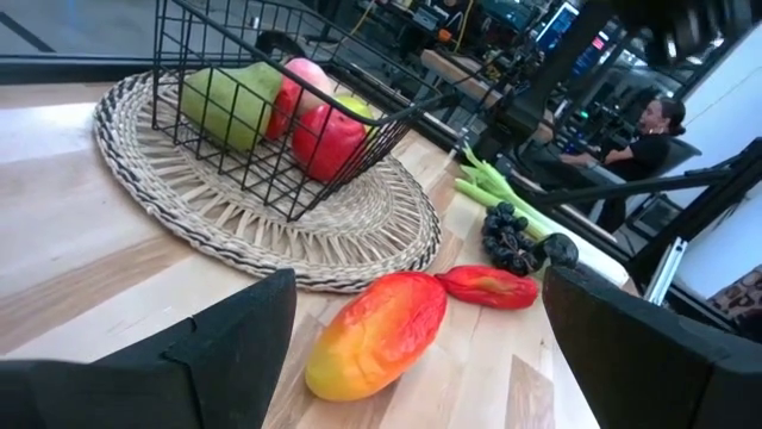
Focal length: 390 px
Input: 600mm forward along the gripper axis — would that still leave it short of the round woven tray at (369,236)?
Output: no
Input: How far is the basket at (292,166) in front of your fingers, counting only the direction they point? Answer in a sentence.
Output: Along the tool axis, the basket at (292,166) sits beyond the tool tip by 314mm.
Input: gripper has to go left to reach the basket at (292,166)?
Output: yes
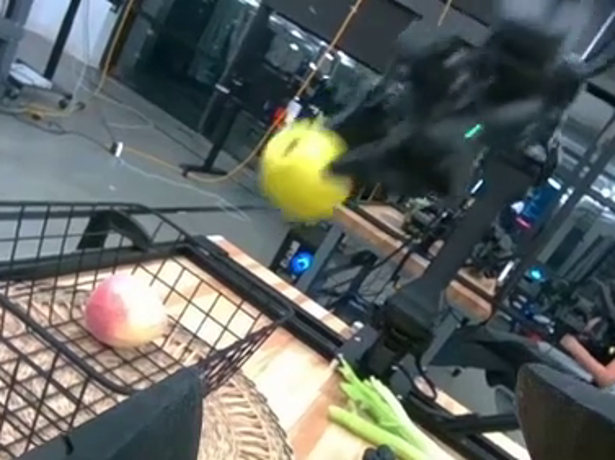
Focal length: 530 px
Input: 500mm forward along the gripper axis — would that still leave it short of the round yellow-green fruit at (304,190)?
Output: no
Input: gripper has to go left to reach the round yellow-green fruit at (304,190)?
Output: yes
